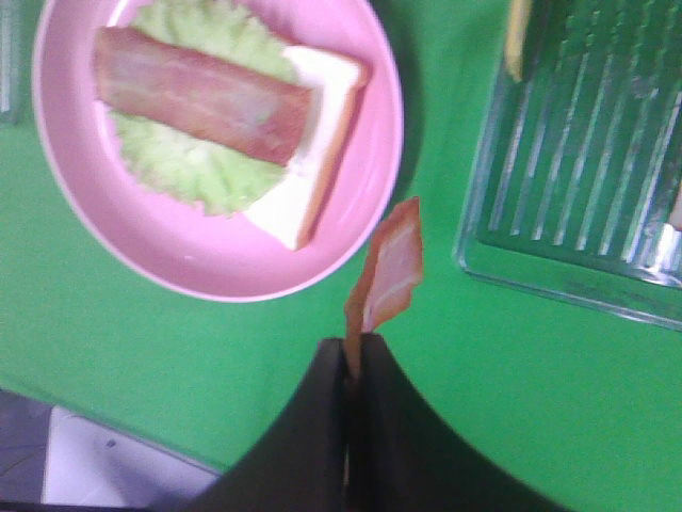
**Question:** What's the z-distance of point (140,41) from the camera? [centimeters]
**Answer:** 28.8 centimeters

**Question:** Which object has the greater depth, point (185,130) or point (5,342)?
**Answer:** point (5,342)

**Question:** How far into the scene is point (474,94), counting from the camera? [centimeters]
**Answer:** 27.8 centimeters

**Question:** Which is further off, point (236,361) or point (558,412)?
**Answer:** point (236,361)

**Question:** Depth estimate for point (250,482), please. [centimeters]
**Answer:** 6.7 centimeters

